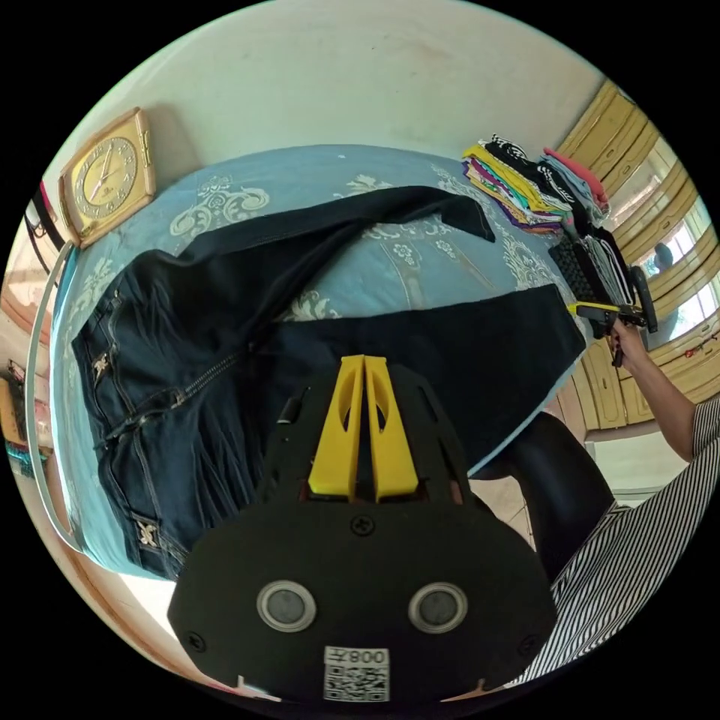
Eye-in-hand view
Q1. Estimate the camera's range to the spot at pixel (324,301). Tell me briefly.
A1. 369 mm from the camera.

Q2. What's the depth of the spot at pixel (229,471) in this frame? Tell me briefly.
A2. The camera is 257 mm from the spot at pixel (229,471).

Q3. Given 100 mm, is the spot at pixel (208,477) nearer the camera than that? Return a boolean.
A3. false

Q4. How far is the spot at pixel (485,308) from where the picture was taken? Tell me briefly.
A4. I'd estimate 429 mm.

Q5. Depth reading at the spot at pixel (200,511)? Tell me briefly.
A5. 220 mm or so.

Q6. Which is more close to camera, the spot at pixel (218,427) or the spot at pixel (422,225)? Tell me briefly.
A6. It looks like the spot at pixel (218,427) is nearer.

